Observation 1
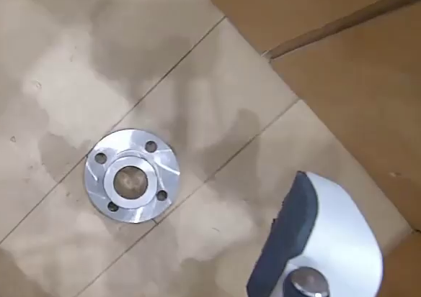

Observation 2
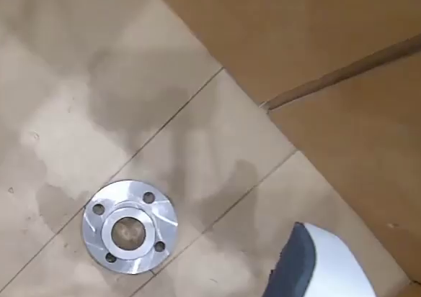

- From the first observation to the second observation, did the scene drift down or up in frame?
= down
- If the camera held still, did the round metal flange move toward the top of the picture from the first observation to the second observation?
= no
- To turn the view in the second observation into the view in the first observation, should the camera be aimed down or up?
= down
